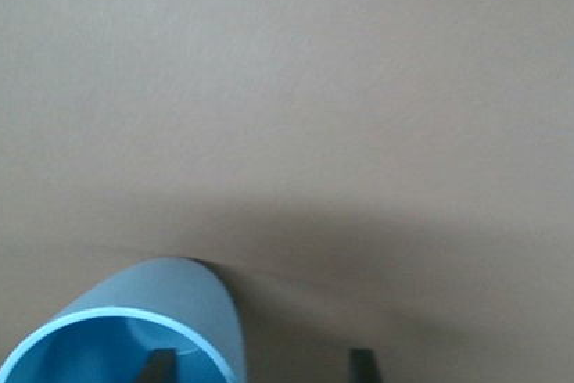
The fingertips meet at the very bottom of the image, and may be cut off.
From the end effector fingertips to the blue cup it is 86 mm.
